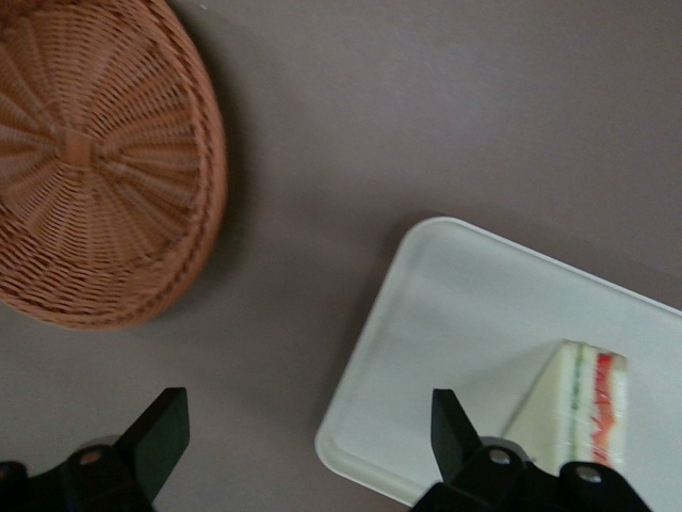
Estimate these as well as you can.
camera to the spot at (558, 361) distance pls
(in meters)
That's 0.327 m.

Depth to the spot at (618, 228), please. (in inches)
Depth: 11.8 in.

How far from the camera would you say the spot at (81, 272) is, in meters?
It's 0.379 m away.

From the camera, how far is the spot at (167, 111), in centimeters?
32.4 cm or so.

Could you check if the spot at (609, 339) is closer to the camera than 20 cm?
no

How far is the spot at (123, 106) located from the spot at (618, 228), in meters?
Roughly 0.393 m.

